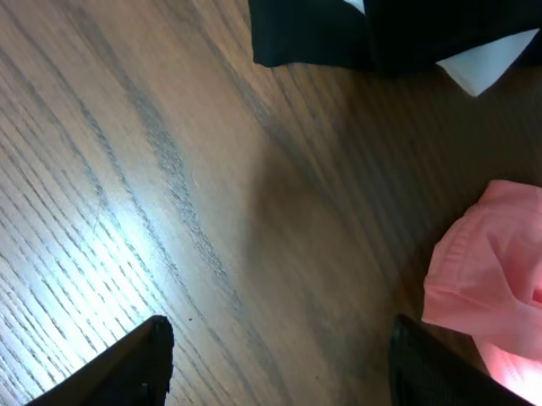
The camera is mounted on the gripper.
Gripper needs to face the black fabric at (x=409, y=33). What's the shift across and up/down? Measure in centimetres.
right: 4.4, up: 7.0
What lateral correction lines the TCP up with the pink cloth at (x=530, y=277)? Measure in centimetres.
right: 12.9
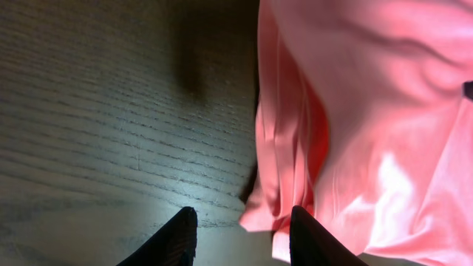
Gripper needs to face the pink cloth at (x=365, y=115). What's the shift across and up/down? Measure in centimetres.
right: 7.7, up: 1.9
